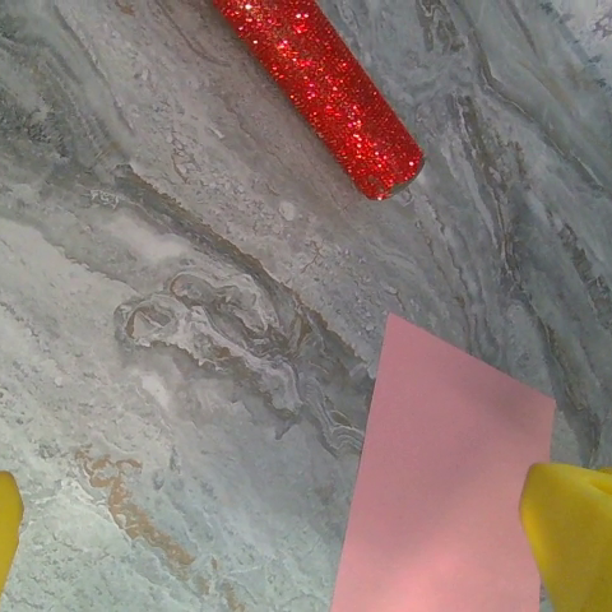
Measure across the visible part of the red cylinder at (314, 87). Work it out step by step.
True span ≈ 3.7 cm
Edges: (293, 105), (353, 57)
Apparent span = √((353 - 293)² + (105 - 57)²) = 77 px
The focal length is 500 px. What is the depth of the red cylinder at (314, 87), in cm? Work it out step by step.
Distance = focal length · true span / apparent span = 500 · 3.7 / 77 = 24.0 cm
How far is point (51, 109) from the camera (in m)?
0.203
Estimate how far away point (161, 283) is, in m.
0.222
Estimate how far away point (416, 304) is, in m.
0.314
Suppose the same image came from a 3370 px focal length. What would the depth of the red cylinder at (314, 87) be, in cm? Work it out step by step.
Distance = focal length · true span / apparent span = 3370 · 3.7 / 77 = 161.9 cm
